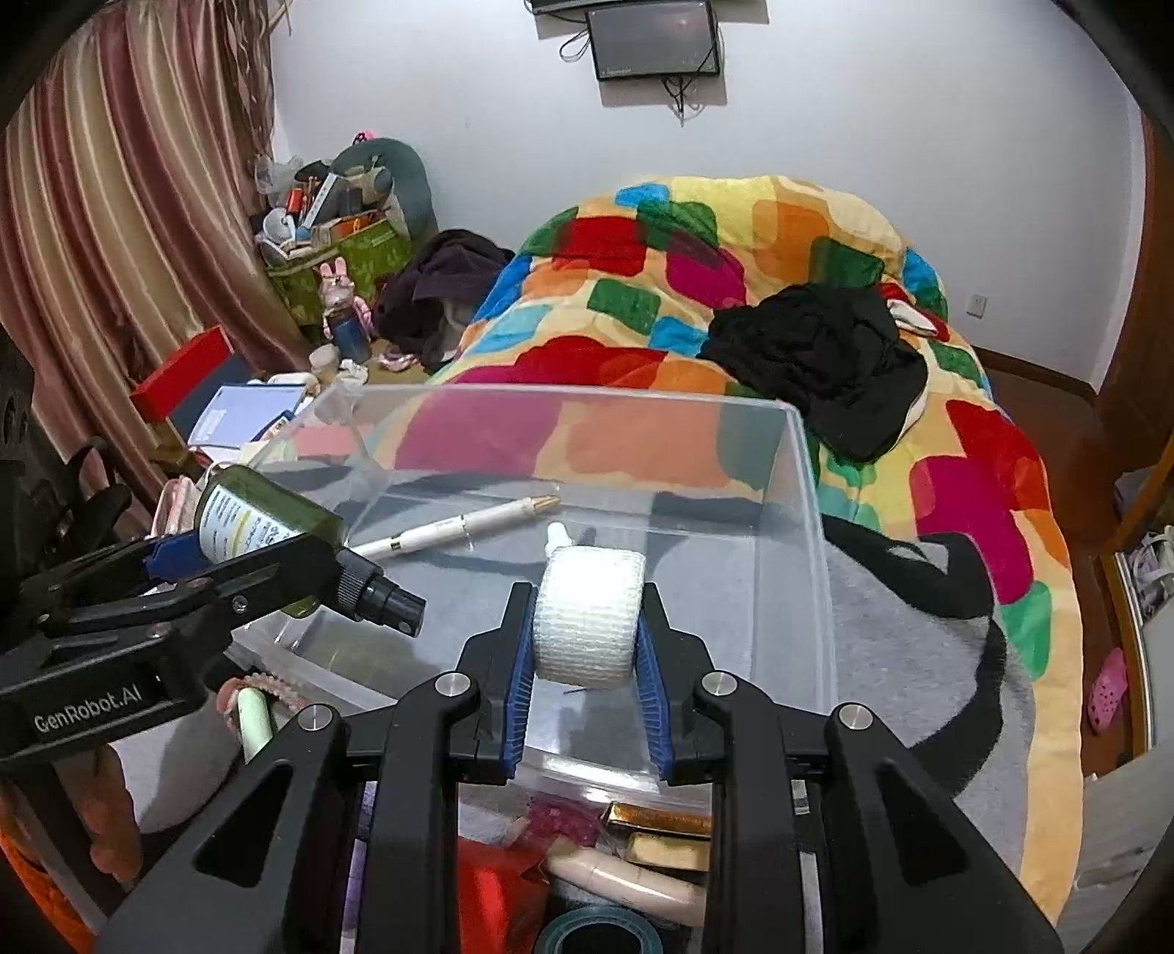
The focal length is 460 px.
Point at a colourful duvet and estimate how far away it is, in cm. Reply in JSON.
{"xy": [609, 296], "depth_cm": 61.5}
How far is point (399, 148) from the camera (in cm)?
130.2
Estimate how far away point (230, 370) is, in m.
0.864
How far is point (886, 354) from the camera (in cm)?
48.0
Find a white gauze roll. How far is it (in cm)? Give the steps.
Location: (588, 594)
Endpoints: (577, 684), (596, 547)
Apparent size = √((596 − 577)² + (684 − 547)²) = 138 px
Physical size ≈ 3.4 cm
Depth = focal length × physical size / apparent size = 460 × 3.4 / 138 = 11.3 cm
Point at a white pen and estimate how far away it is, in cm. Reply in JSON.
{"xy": [434, 534], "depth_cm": 23.0}
